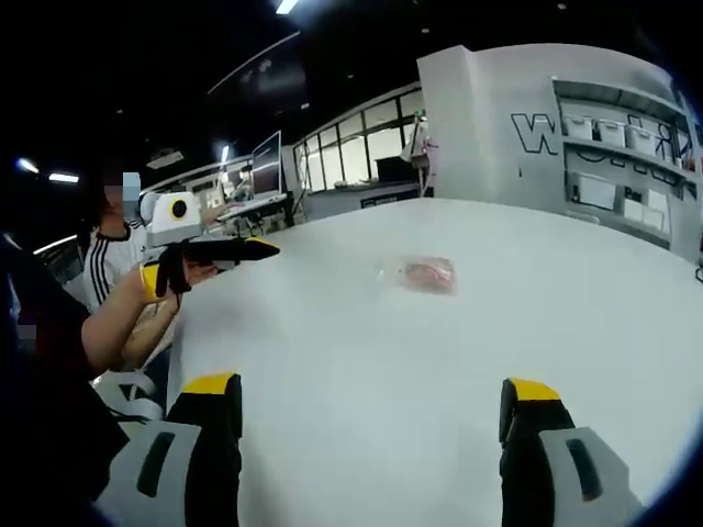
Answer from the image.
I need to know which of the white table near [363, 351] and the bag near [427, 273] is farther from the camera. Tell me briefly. Probably the bag.
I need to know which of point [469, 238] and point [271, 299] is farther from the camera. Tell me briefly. Probably point [469, 238].
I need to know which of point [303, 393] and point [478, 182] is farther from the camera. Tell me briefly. Probably point [478, 182].
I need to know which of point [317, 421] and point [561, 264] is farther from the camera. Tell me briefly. Probably point [561, 264].
